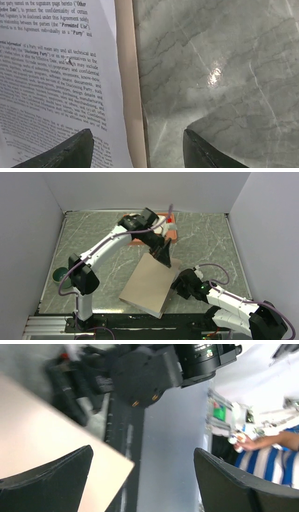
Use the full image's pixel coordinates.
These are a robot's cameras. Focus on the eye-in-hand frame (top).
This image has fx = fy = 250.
Question: How far do I need to slide sideways to line up with the files at 35,50 in millimeters?
Answer: 79mm left

Question: Is the files at 35,50 still farther away than 33mm along the line the tool tip is pointing? Reply YES or NO.
Answer: YES

